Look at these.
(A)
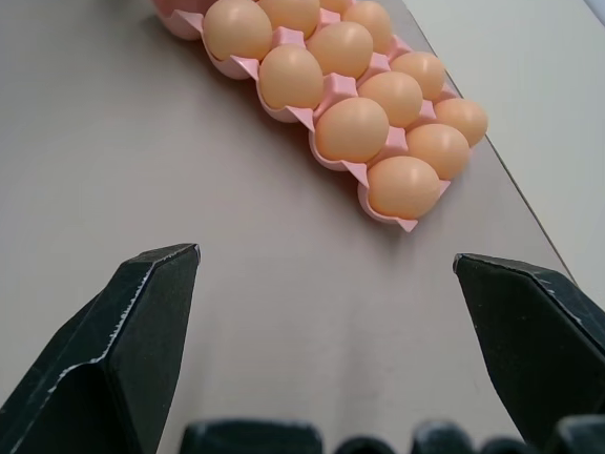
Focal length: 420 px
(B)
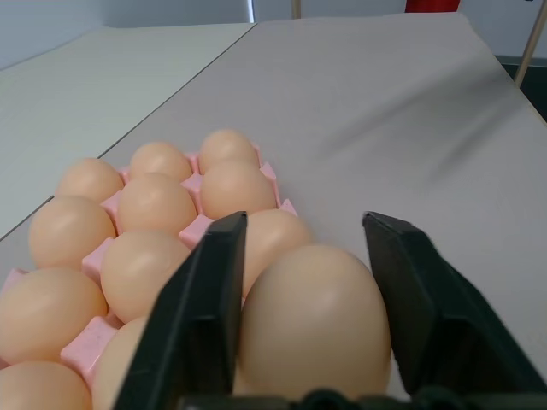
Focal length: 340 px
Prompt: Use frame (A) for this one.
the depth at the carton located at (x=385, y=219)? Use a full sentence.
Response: In camera coordinates, the carton located at (x=385, y=219) has a depth of 24.8 cm.

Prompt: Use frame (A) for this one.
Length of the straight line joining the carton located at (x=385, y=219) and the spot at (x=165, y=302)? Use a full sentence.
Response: The carton located at (x=385, y=219) and the spot at (x=165, y=302) are 18.7 cm apart.

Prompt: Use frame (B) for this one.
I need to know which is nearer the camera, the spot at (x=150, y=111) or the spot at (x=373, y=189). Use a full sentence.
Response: For the spot at (x=150, y=111) versus the spot at (x=373, y=189), closer to the camera is the spot at (x=373, y=189).

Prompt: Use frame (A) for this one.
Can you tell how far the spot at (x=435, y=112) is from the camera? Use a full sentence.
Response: The distance from the camera to the spot at (x=435, y=112) is 29.5 cm.

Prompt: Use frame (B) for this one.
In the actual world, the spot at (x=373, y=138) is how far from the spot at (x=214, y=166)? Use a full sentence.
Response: Measured in 3D, the distance from the spot at (x=373, y=138) to the spot at (x=214, y=166) is 14.8 cm.

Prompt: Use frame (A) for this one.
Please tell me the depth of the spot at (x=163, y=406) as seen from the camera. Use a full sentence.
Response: In camera coordinates, the spot at (x=163, y=406) has a depth of 7.6 cm.

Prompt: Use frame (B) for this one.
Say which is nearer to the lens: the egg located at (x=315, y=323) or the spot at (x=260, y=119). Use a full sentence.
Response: Measured from the camera, the closer of the egg located at (x=315, y=323) and the spot at (x=260, y=119) is the egg located at (x=315, y=323).

